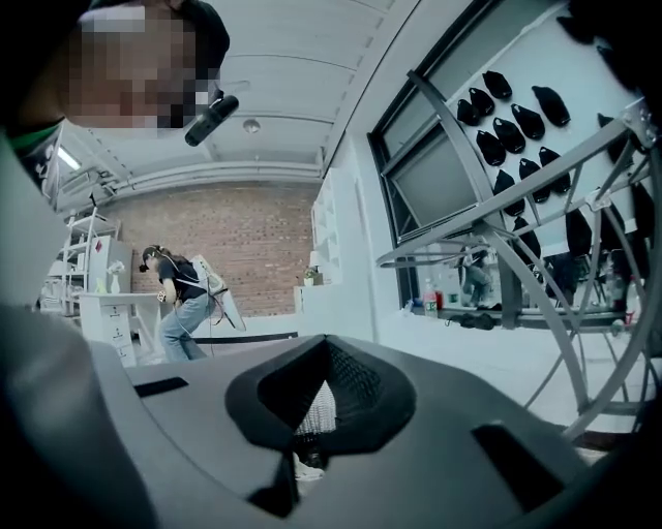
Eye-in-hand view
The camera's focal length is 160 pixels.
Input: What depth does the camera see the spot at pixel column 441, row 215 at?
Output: 1.25 m from the camera.
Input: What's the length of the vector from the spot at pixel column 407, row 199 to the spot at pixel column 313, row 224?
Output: Somewhere around 1.33 m.
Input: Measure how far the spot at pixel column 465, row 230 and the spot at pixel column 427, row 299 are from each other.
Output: Just about 0.56 m.
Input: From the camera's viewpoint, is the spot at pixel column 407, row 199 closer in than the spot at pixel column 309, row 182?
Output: Yes
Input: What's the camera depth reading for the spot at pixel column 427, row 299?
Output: Depth: 1.05 m.
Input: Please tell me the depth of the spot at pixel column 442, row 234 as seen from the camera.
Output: About 0.26 m from the camera.
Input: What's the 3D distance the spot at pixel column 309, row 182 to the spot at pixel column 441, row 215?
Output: Just about 2.18 m.
